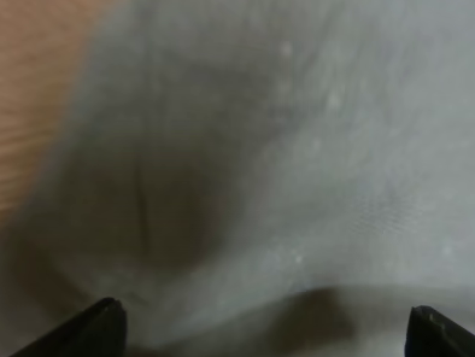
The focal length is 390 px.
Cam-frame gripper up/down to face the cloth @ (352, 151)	up
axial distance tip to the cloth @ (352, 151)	0.058 meters
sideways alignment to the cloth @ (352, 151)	0.030 meters to the right
